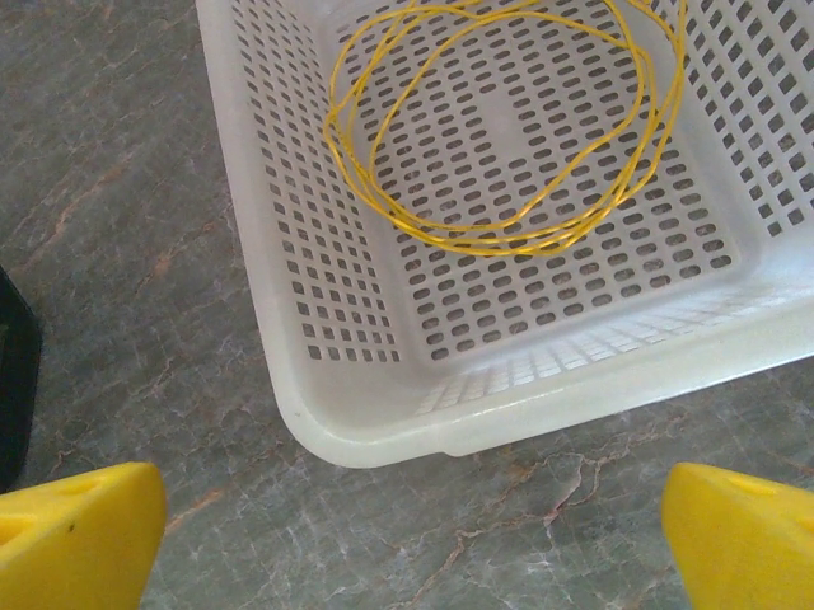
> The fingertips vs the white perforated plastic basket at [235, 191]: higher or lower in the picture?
lower
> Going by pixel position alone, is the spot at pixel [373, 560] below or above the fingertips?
below
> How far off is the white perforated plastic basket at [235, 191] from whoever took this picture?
about 228 mm
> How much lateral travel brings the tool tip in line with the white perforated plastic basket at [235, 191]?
left 81 mm
